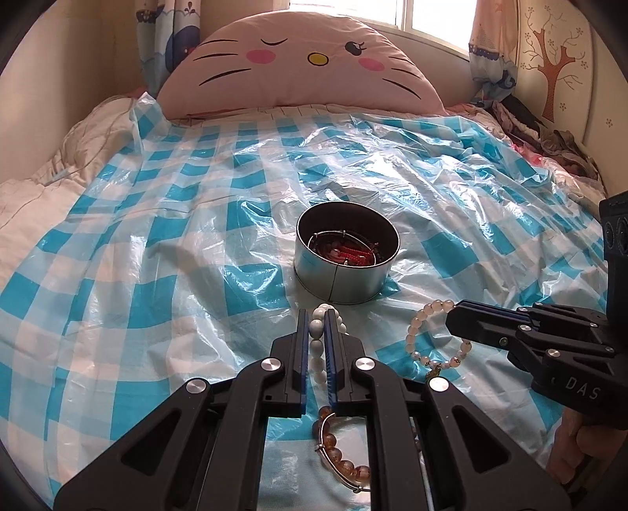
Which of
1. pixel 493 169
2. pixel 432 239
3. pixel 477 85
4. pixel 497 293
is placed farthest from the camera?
pixel 477 85

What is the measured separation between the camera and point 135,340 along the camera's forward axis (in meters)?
0.165

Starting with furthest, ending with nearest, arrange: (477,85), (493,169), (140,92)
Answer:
(477,85) > (140,92) > (493,169)

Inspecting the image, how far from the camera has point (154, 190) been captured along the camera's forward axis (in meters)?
0.341

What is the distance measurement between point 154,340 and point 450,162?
2.141ft

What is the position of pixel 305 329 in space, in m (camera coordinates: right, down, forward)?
(-0.003, 0.033, 0.105)

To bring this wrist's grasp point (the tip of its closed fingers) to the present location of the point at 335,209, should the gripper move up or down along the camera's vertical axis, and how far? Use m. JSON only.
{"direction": "up", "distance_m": 0.084}

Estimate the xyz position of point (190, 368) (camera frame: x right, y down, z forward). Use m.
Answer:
(-0.088, 0.082, 0.145)

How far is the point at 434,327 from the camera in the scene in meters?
0.192

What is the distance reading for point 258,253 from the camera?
0.802 ft

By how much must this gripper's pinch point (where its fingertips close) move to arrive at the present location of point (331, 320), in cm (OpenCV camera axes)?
(0.9, -0.5, -2.1)

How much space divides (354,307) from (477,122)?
1.161 metres

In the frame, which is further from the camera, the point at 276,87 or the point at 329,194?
the point at 276,87

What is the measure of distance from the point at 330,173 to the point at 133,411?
0.393 m

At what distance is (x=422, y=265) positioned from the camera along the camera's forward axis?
250 millimetres

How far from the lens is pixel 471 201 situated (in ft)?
1.081

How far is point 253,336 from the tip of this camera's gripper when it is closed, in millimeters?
72

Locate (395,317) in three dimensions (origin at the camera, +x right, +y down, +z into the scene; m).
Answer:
(0.074, 0.054, 0.202)

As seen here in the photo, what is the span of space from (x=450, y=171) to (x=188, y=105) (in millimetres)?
808

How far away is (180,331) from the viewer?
0.173m

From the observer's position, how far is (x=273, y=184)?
0.345 meters

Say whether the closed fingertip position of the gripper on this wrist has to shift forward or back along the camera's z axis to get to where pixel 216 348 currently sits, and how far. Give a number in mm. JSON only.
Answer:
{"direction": "forward", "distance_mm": 36}

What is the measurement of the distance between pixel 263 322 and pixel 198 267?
90mm

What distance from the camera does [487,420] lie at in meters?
0.043

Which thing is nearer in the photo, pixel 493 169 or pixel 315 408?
pixel 315 408

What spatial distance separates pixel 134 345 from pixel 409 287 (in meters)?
0.270
